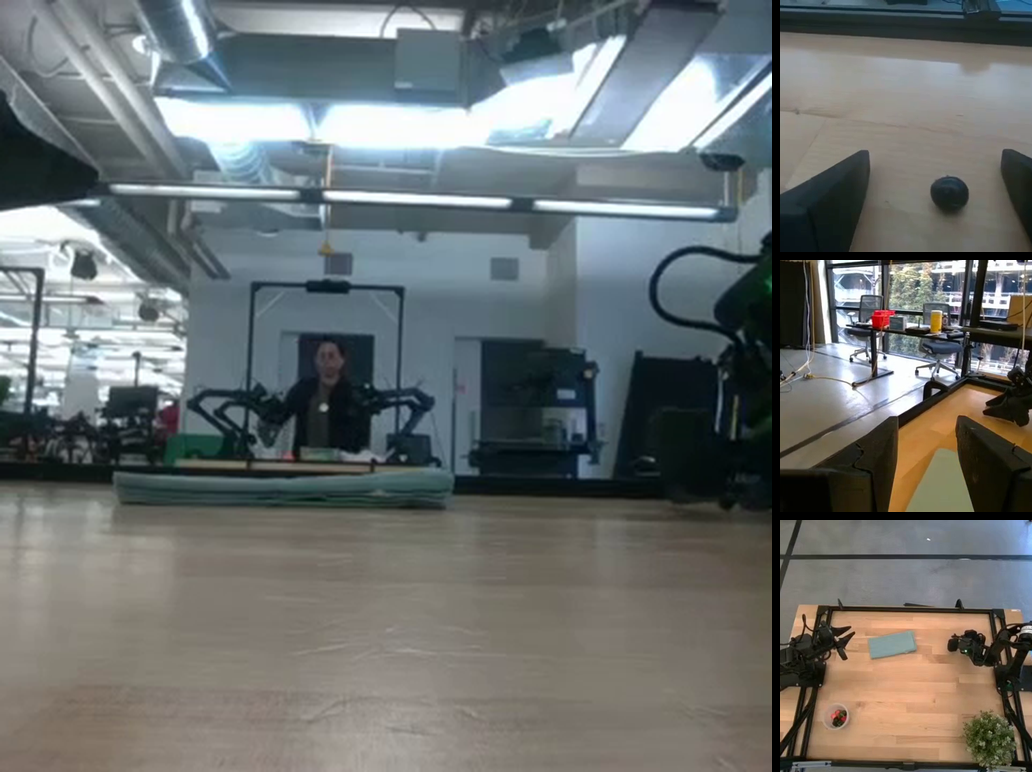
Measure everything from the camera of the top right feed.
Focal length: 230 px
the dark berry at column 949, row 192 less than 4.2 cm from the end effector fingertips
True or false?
True.

